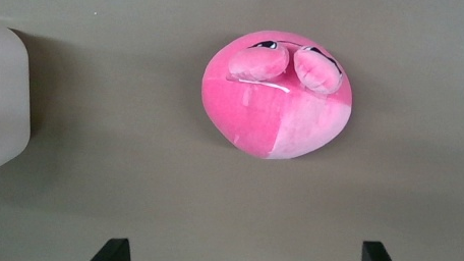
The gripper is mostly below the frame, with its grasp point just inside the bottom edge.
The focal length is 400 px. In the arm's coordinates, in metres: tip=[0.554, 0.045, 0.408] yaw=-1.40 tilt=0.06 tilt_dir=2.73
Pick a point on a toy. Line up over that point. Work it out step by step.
Toy: at (277, 95)
Where the gripper would land: (273, 118)
Offset right in the picture ≈ 0.006 m
Offset up in the picture ≈ 0.026 m
Picture right, in the arm's axes = (cos(yaw), sin(yaw)) = (cos(-1.40), sin(-1.40)) = (0.170, -0.985)
Picture up, in the arm's axes = (-sin(yaw), cos(yaw)) = (0.985, 0.170)
Move = offset right * picture right + offset up * picture up = 0.006 * (0.170, -0.985) + 0.026 * (0.985, 0.170) = (0.027, -0.001) m
New position = tip + move = (0.554, 0.045) + (0.027, -0.001) = (0.581, 0.044) m
Distance to move = sqrt(0.027^2 + (-0.001)^2) = 0.027 m
Already lined up (within 0.02 m)? 0.027 >= 0.02, so no
